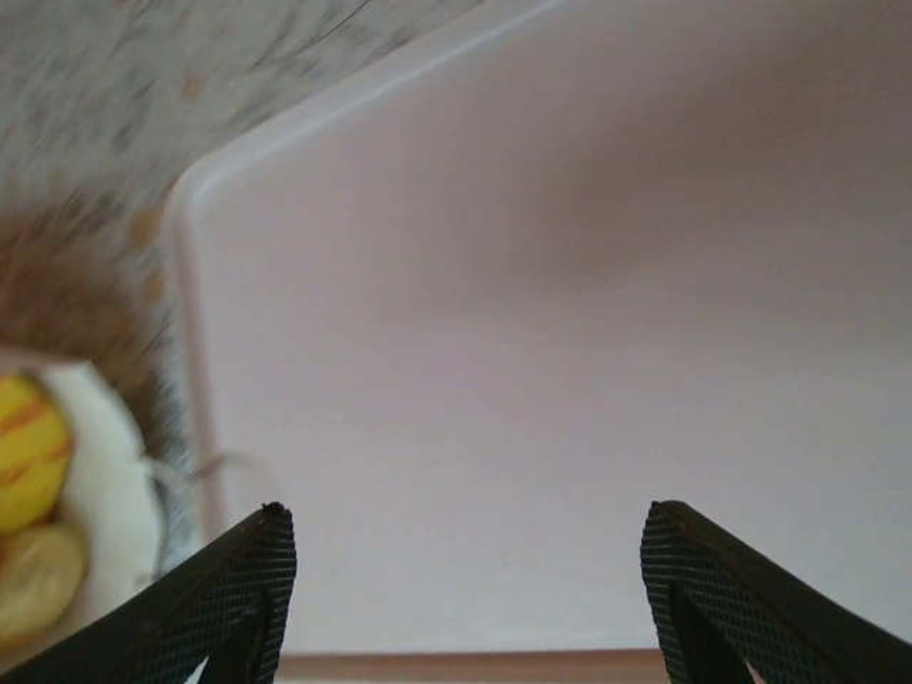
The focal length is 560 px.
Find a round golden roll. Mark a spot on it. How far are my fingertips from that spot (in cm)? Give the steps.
Where the fingertips would meet: at (469, 533), depth ≈ 9.6 cm
Round golden roll: at (43, 559), depth ≈ 33.3 cm
Ahead = object depth - fingertip depth = 33.3 - 9.6 = 23.7 cm
Right of the fingertips ≈ -25.4 cm
Down from the fingertips ≈ 9.6 cm
Distance = sqrt(ahead^2 + right^2 + down^2) = sqrt(23.7^2 + (-25.4)^2 + 9.6^2) = 36.0 cm
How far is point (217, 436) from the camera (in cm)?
29.7
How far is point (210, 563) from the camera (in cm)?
7.2
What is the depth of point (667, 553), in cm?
8.9
